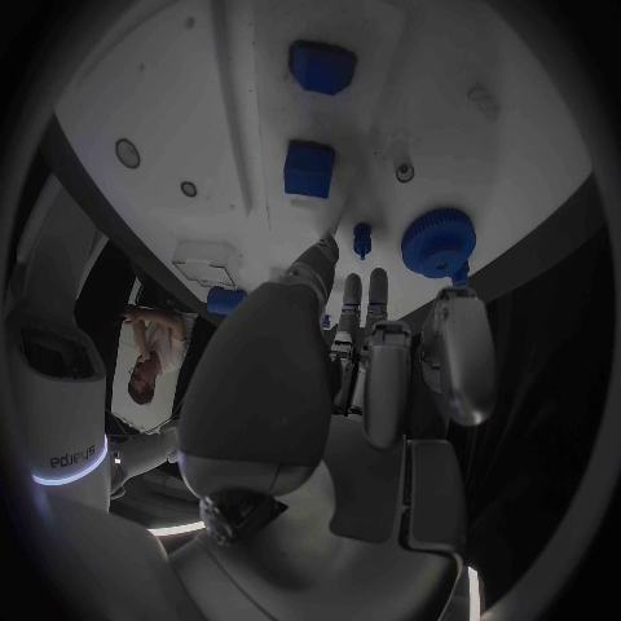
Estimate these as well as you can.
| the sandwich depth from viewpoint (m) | Not in this picture |
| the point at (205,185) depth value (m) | 0.086 |
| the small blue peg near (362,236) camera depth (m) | 0.112 |
